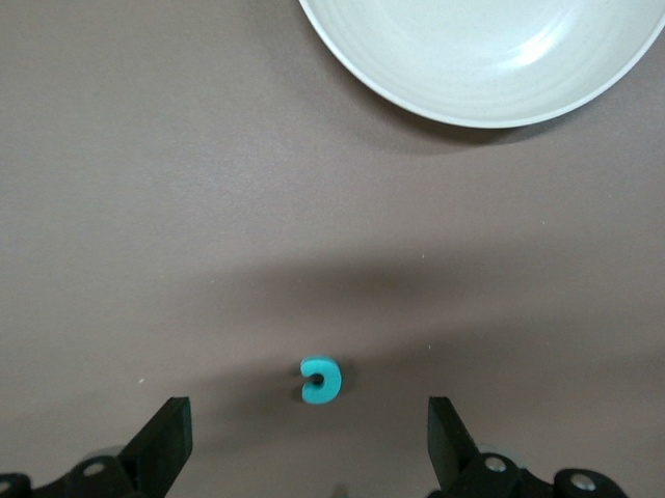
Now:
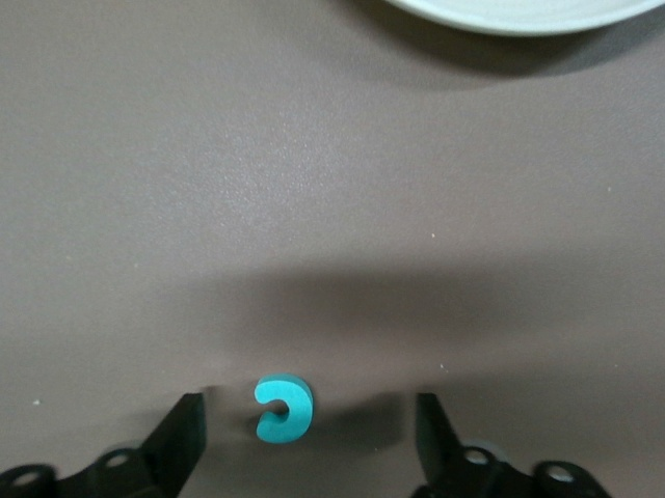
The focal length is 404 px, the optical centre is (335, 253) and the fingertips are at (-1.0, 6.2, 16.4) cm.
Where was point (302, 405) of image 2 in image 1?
[334, 376]
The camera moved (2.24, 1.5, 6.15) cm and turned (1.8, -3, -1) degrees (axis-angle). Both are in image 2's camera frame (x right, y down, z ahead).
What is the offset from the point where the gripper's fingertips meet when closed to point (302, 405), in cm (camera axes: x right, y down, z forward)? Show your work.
Same point in image 1: (334, 376)
Lens distortion: small
Without the rotation = (334, 376) rotated by (-1.8, 3, 1) degrees = (353, 390)
Parallax in x = 353 - 302 = 51 px
Pixels from centre = 353 - 335 = 18 px
Depth = (focal length · move right - pixels from centre · move ahead) / parallax = (404 · 2.24 - 18 · 6.15) / 51 = (904.96 - 110.7) / 51 = 794.26 / 51 = 15.6 cm
Right of the camera = (x - centre x) · depth / focal length = (302 - 335) · 15.6 / 404 = -1.3 cm
Down from the camera = (y - centre y) · depth / focal length = (405 - 253) · 15.6 / 404 = 5.9 cm
Offset = (right, down, depth) - fingertips = (-1.3, 5.9, 15.6) - (-1.0, 6.2, 16.4) = (-0.3, -0.3, -0.8) cm
Would closing now pinch that exact spot? yes
